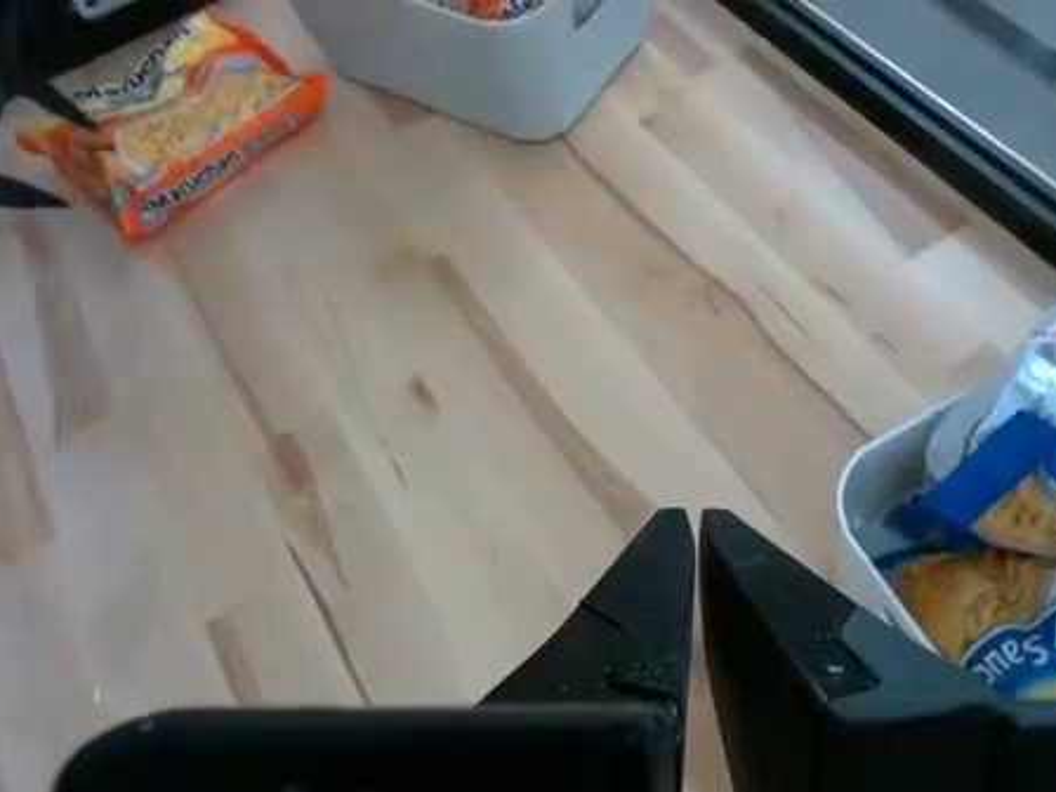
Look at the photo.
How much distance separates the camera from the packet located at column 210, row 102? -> 42.7 centimetres.
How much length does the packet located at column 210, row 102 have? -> 13.1 centimetres.
